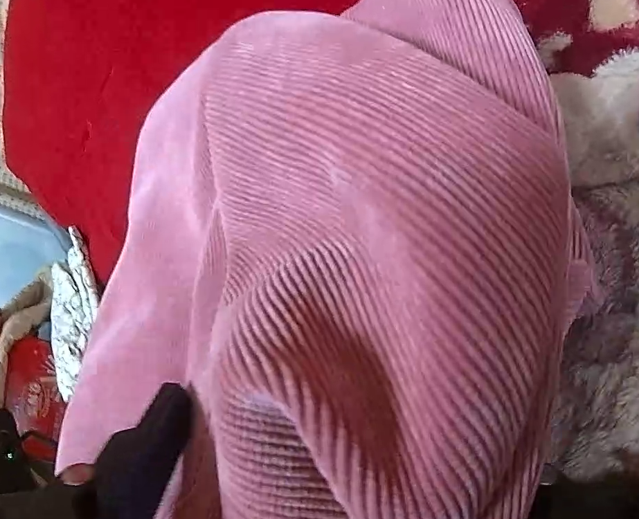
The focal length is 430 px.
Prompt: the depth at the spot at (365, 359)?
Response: 6.6cm

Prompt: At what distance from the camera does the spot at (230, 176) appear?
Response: 9.1cm

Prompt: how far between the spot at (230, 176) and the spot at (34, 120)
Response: 77.2cm

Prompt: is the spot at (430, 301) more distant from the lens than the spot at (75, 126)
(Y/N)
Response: N

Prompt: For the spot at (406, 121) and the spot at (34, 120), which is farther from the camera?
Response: The spot at (34, 120)

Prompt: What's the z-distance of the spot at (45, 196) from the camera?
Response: 80.0cm

